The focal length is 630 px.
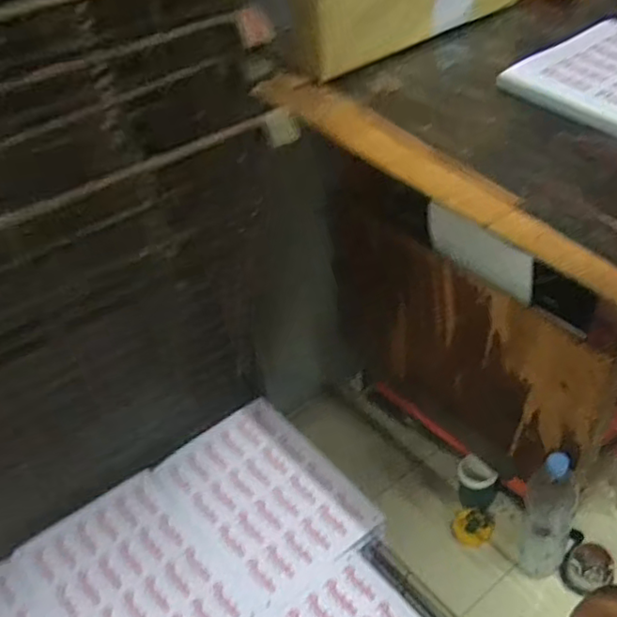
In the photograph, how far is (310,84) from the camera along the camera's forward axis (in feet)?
2.654

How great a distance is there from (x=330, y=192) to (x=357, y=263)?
0.130 meters

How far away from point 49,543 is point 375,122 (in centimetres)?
74.2

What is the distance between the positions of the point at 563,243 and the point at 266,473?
2.049ft

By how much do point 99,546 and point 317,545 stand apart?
1.032 ft

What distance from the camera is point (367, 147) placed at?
0.684 metres

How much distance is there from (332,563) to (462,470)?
40.6cm

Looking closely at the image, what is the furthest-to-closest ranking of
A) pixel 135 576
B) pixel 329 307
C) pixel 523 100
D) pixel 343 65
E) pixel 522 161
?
pixel 329 307 > pixel 135 576 > pixel 343 65 > pixel 523 100 > pixel 522 161

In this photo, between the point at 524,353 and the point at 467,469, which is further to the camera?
the point at 467,469

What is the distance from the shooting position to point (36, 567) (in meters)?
0.926

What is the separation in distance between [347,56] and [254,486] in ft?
1.951

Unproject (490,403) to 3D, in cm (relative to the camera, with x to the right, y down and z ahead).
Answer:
(31.3, 16.0, 104.3)

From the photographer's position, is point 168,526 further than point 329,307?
No

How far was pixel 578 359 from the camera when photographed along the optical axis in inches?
32.49

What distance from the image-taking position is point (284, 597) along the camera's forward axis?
81.8cm

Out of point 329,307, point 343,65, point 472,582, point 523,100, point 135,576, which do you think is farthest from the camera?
point 329,307

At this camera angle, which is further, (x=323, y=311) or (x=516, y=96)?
(x=323, y=311)

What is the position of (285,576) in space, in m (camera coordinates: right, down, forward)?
(-0.035, 0.369, 0.842)

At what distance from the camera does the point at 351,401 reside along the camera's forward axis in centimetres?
141.2

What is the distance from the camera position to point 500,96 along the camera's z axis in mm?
736

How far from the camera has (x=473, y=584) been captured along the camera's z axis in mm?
1061

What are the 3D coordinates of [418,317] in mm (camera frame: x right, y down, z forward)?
(196, 18, 1117)

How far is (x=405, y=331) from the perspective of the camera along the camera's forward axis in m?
1.170
